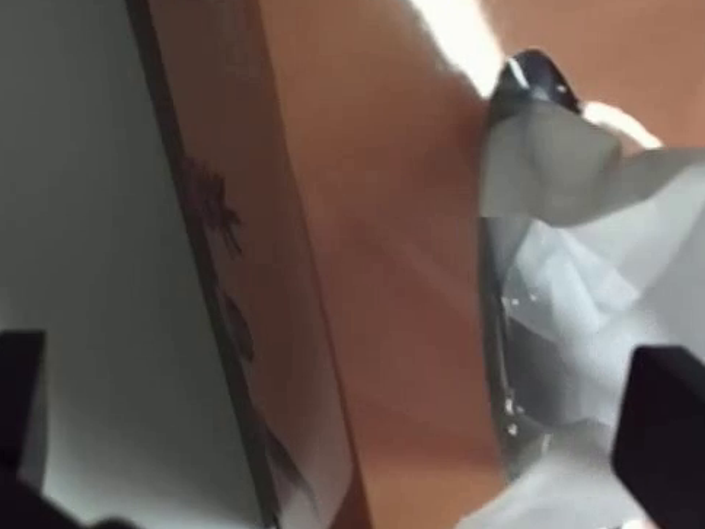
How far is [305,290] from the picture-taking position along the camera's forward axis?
0.27 m

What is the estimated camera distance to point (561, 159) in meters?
0.25

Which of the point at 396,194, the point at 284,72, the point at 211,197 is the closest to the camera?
the point at 284,72

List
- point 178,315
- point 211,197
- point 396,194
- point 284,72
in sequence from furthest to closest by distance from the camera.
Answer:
point 178,315 > point 211,197 > point 396,194 > point 284,72

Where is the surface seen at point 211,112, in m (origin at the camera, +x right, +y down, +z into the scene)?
(-0.037, -0.040, 0.283)

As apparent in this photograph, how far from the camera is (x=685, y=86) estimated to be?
28.0 centimetres

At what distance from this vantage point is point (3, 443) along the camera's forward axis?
0.396 ft

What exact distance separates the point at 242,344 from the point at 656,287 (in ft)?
0.48

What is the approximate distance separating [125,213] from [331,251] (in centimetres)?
12.8

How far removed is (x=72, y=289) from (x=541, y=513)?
17.9 cm

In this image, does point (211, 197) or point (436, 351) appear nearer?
point (436, 351)

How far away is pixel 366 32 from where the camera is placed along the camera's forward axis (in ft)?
0.78

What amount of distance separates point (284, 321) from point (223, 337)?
0.09 metres

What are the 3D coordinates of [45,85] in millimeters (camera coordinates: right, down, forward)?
(-98, -58, 333)

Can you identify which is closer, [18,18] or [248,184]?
[248,184]

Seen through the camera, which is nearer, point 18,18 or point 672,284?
point 672,284

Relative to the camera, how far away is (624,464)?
6.71 inches

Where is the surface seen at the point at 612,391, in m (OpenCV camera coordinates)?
(0.057, 0.028, 0.257)

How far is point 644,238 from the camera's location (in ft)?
0.77

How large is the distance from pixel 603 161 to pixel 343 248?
5.9 cm

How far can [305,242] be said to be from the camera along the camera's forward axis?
0.834ft

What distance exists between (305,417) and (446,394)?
46 mm

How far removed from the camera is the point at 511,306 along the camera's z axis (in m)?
0.27
